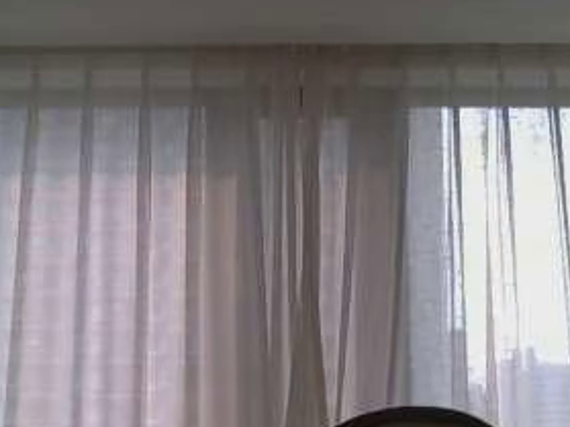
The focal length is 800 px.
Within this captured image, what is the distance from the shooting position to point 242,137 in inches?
110.14

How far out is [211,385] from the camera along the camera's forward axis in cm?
255.2

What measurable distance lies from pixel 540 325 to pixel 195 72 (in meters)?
1.45

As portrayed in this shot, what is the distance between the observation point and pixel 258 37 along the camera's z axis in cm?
265.5

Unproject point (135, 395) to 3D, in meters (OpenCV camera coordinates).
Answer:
(-0.483, 0.592, 2.537)

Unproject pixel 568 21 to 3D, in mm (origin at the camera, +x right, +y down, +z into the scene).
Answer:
(860, -574, 2540)

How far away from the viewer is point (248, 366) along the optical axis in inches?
101.23

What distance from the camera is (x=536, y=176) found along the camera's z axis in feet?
9.16

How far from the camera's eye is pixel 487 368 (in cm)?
259.6

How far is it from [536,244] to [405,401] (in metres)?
0.69

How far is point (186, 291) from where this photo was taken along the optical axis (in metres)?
2.63

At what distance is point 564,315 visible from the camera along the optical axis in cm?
264.6

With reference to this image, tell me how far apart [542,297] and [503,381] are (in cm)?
31.1

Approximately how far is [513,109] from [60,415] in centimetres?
185.8

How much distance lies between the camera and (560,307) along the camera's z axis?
265.6cm

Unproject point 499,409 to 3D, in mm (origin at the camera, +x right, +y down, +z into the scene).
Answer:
(692, 634, 2549)

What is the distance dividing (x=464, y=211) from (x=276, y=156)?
66.4cm

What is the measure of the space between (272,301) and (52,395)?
2.580 ft
